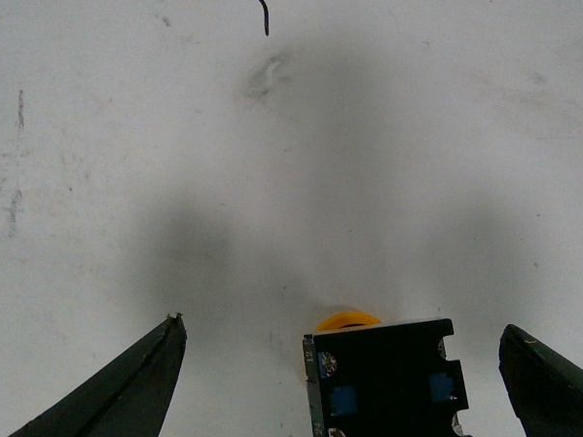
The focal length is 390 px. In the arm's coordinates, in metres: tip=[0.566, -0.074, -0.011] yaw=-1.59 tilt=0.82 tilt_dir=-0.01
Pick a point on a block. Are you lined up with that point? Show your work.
Block: pixel (387, 389)
Where the gripper would land, going straight down: (336, 320)
Error right in the image ~ 0.010 m
Error up in the image ~ -0.016 m
Image right, in the arm's axes = (cos(yaw), sin(yaw)) = (cos(-1.59), sin(-1.59)) = (-0.019, -1.000)
Image up, in the arm's axes = (-sin(yaw), cos(yaw)) = (1.000, -0.019)
Move = error right * image right + error up * image up = 0.010 * (-0.019, -1.000) + (-0.016) * (1.000, -0.019) = (-0.016, -0.010) m
Goal = tip + move = (0.566, -0.074) + (-0.016, -0.010) = (0.550, -0.084) m
Length of the move = sqrt((-0.016)**2 + (-0.010)**2) = 0.019 m
Lined up (within 0.02 m)? 0.019 < 0.02, so yes
